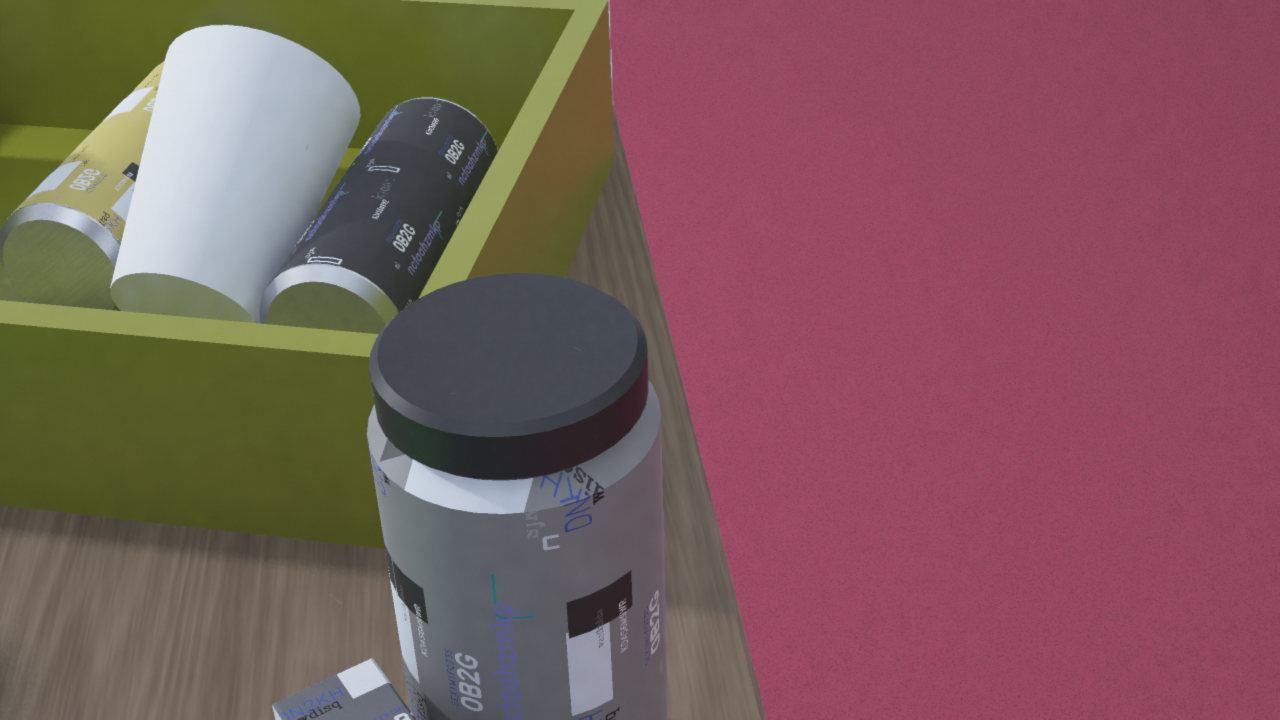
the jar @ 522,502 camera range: 33.0 centimetres.
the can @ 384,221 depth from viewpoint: 56.6 centimetres.
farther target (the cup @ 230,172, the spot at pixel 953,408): The spot at pixel 953,408.
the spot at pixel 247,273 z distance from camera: 54.9 centimetres.
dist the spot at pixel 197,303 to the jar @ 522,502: 26.0 centimetres.
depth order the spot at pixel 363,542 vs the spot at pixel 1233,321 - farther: The spot at pixel 1233,321.
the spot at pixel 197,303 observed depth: 55.1 centimetres.
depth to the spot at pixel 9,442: 51.1 centimetres.
